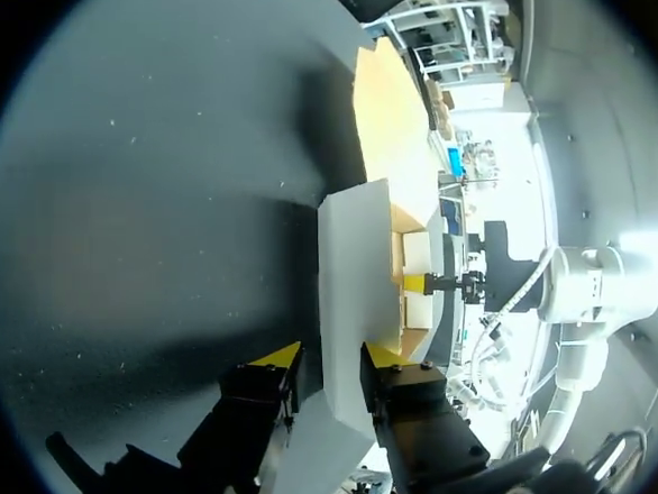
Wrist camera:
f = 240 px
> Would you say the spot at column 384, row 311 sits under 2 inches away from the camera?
No
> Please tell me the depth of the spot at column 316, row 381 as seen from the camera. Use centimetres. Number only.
15.4
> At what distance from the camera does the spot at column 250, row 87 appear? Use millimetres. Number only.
119
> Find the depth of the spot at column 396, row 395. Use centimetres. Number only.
6.6
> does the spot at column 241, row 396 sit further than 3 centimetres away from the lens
Yes
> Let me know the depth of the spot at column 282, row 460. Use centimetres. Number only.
11.4
